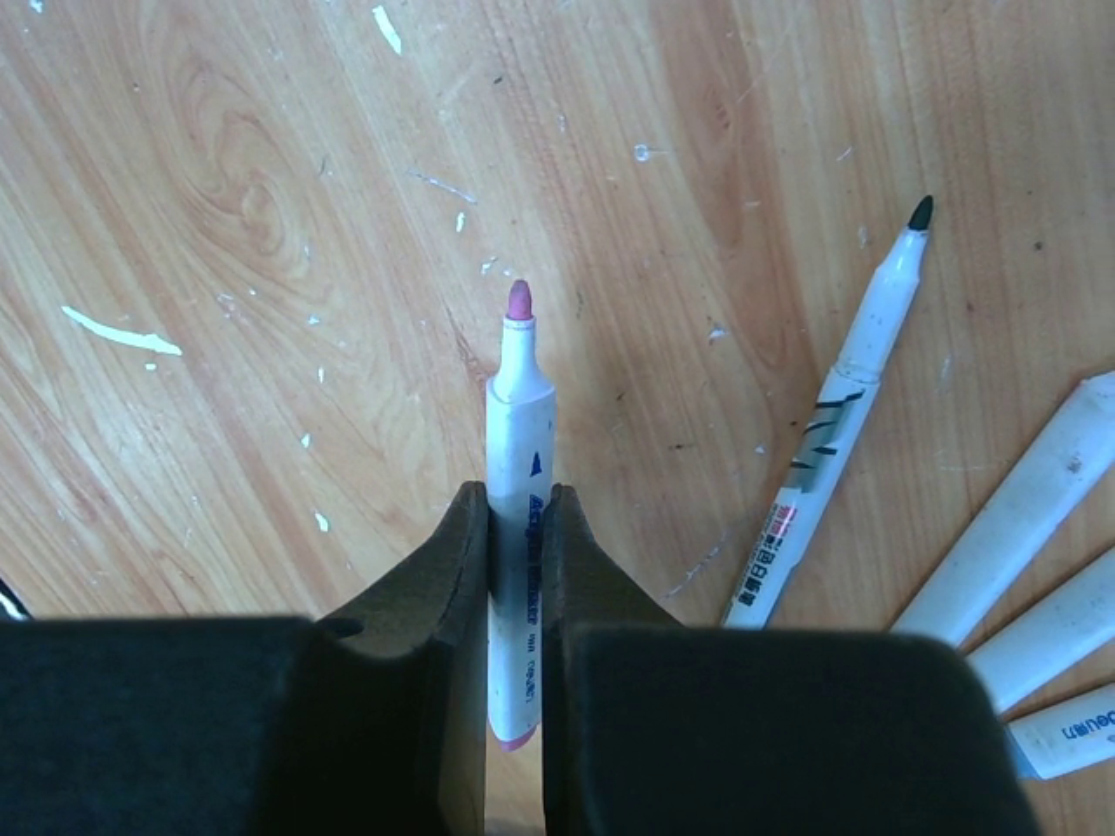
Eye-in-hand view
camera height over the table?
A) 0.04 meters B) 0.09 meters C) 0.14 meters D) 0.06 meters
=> C) 0.14 meters
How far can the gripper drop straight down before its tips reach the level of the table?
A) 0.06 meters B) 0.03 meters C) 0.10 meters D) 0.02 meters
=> D) 0.02 meters
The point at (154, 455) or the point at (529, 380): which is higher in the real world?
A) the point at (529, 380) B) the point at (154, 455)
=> A) the point at (529, 380)
